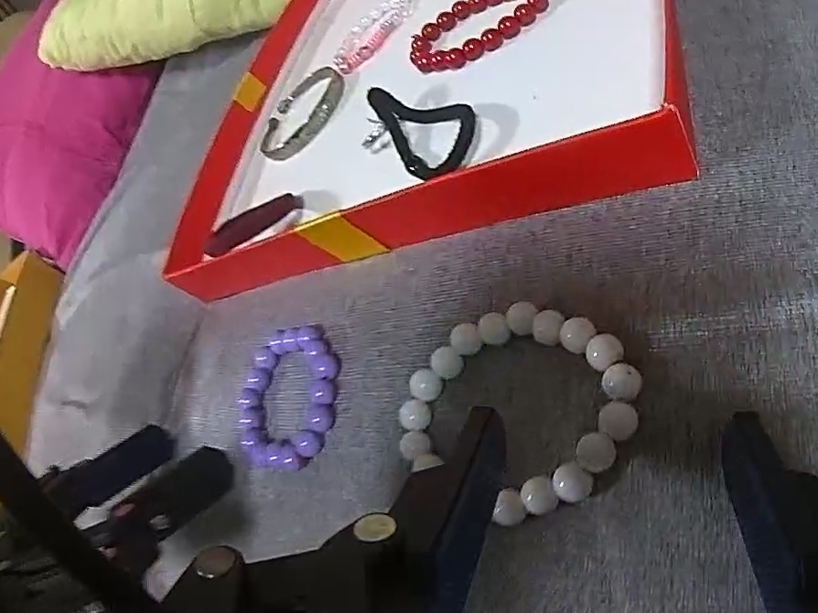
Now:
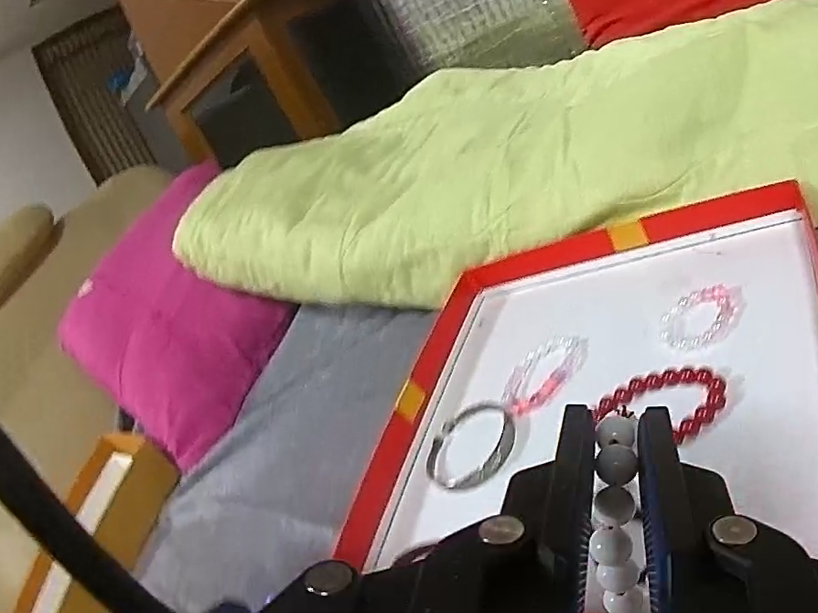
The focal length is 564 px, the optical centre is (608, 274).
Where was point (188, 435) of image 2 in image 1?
[66, 230]
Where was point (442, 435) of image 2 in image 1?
[278, 115]
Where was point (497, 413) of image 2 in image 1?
[329, 76]
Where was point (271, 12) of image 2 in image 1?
out of view
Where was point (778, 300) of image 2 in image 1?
out of view
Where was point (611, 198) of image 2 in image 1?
out of view
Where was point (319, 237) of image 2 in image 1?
out of view
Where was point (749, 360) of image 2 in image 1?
out of view
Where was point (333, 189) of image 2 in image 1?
out of view
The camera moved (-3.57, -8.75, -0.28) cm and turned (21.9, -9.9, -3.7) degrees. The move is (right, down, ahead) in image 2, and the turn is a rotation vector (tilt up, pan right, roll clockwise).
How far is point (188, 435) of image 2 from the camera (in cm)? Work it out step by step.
In image 1: (66, 230)
Lens distortion: too large to triangulate
Estimated depth ≈ 45.0 cm
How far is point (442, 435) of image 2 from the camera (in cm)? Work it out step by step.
In image 1: (278, 115)
Lens distortion: too large to triangulate
Estimated depth ≈ 33.7 cm
